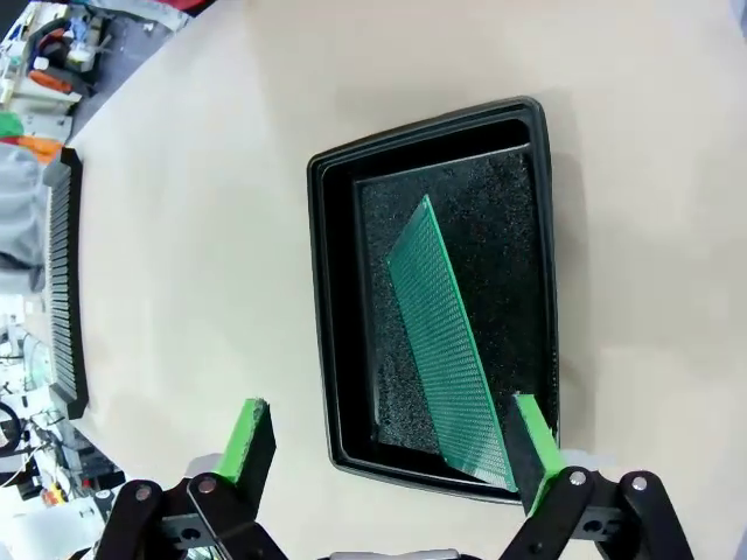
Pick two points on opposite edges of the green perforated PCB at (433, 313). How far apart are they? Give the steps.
True span ~ 13.3 cm
Edge pixels: (408, 223), (482, 480)
Apparent span = sqrt((482 - 408)**2 + (480 - 223)**2) = 267 px
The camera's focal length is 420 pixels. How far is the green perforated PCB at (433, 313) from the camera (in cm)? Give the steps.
Distance from the camera = focal length * true span / apparent span = 420 * 13.3 / 267 = 20.9 cm
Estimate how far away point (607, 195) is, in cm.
17.4
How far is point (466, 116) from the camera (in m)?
0.18
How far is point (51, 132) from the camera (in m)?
3.39
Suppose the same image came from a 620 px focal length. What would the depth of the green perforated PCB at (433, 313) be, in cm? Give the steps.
Distance from the camera = focal length * true span / apparent span = 620 * 13.3 / 267 = 30.9 cm
